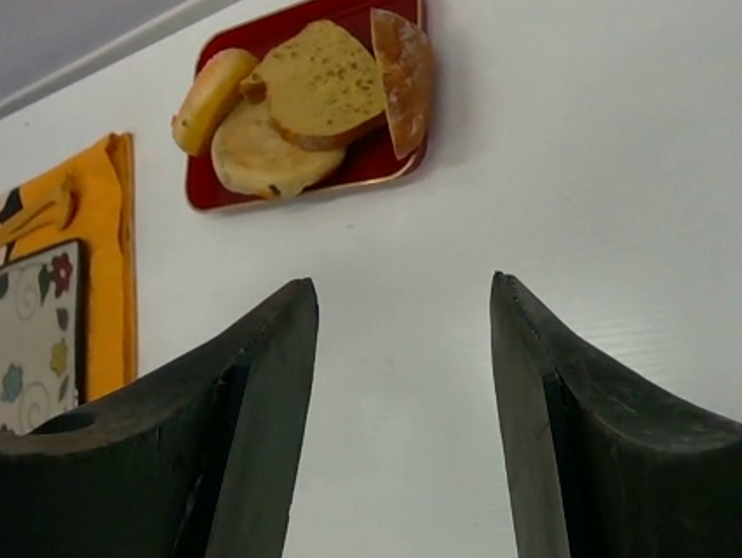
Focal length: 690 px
[request] Are the gripper fingertips closer than 50 cm to the tray located at 371,163?
[reply] yes
[request] do i go right to grab the bread located at 255,161?
[reply] no
[request] What's the remaining forward stroke to the bread located at 255,161? [centimetres]
[reply] 26.1 cm
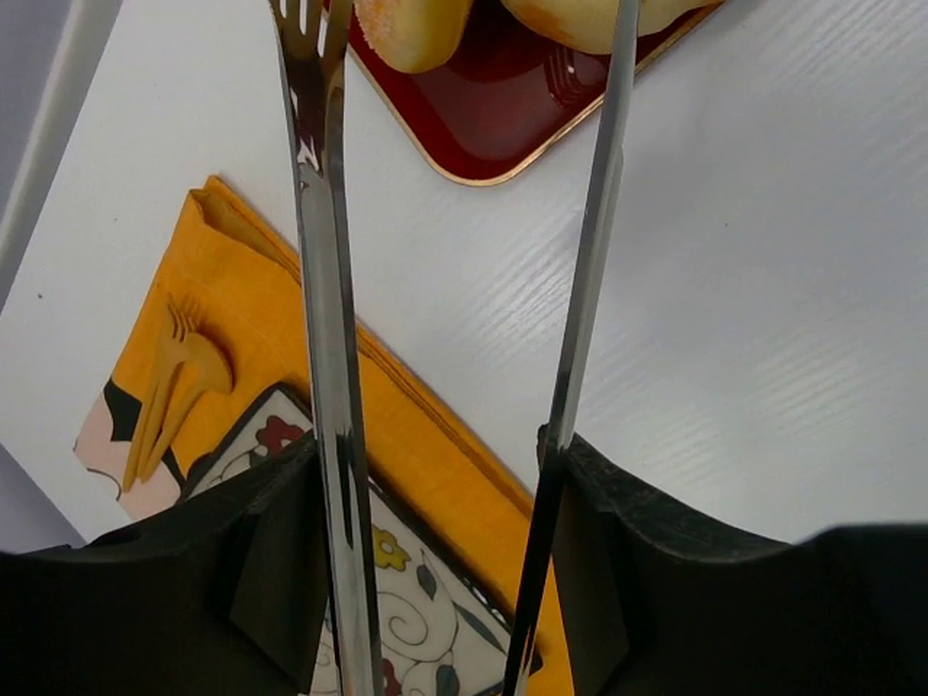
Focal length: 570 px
[request] Are the gripper fingertips closer than 20 cm to the bread located at 413,35?
[reply] yes
[request] do i go right to grab the orange napkin located at 226,267?
[reply] no
[request] What's the remaining forward stroke to the orange napkin located at 226,267? [centimetres]
[reply] 14.0 cm
